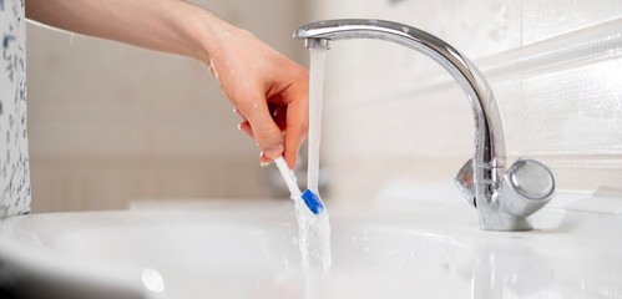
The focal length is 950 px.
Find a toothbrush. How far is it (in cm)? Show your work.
Pixel: (296, 191)
Edges: (274, 160), (318, 213)
Span in the image = sqrt((318 - 274)^2 + (213 - 160)^2) = 69 px
Actual span ≈ 5.9 cm
Distance = focal length * actual span / span in the image = 950 * 5.9 / 69 = 81.2 cm
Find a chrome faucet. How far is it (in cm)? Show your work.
Pixel: (489, 128)
Edges: (364, 19), (536, 208)
Span in the image = sqrt((536 - 364)^2 + (208 - 19)^2) = 256 px
Actual span ≈ 21.8 cm
Distance = focal length * actual span / span in the image = 950 * 21.8 / 256 = 80.9 cm
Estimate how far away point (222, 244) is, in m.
0.88
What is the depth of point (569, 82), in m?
0.87
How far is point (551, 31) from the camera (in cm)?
89.4
